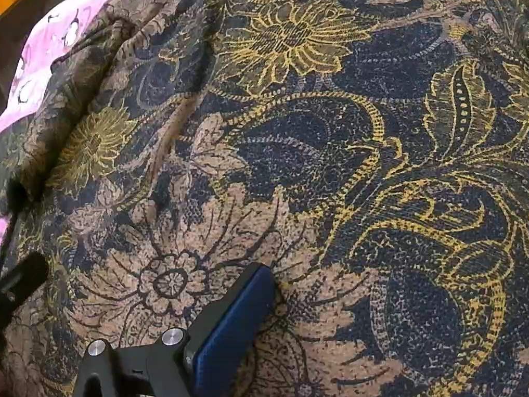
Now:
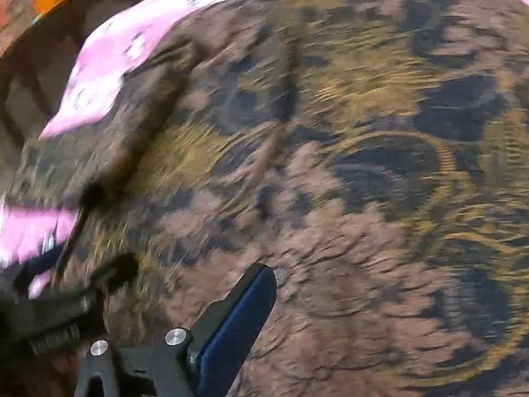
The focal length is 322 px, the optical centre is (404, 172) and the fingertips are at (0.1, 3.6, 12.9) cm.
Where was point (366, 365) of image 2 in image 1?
out of view
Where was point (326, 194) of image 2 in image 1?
[229, 177]
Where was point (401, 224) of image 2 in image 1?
[316, 213]
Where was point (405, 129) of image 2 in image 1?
[328, 89]
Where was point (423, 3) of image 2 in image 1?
out of view
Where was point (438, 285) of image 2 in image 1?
[361, 295]
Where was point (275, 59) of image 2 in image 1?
[196, 24]
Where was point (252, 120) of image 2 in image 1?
[165, 93]
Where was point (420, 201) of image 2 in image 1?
[341, 178]
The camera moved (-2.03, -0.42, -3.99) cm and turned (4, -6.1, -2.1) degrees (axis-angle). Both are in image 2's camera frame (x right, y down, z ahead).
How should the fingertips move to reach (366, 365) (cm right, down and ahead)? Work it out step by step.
Match in image 1: out of view, so can't triangulate
Depth by eye: about 11.5 cm
Right of the camera: about -1.6 cm
Down from the camera: about 8.0 cm
From the fingertips = (right, down, depth) - fingertips = (-1.6, 8.0, 11.5) - (0.1, 3.6, 12.9) = (-1.7, 4.4, -1.4) cm
Between the fingers? no
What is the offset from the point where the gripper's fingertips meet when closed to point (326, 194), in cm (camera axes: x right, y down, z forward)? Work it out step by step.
Match in image 1: (229, 177)
Lens distortion: too large to triangulate
Depth by eye: about 17.0 cm
Right of the camera = (x - centre x) * depth / focal length = (326 - 404) * 17.0 / 322 = -4.1 cm
Down from the camera = (y - centre y) * depth / focal length = (194 - 172) * 17.0 / 322 = 1.2 cm
From the fingertips = (right, down, depth) - fingertips = (-4.1, 1.2, 17.0) - (0.1, 3.6, 12.9) = (-4.2, -2.4, 4.1) cm
Between the fingers? no
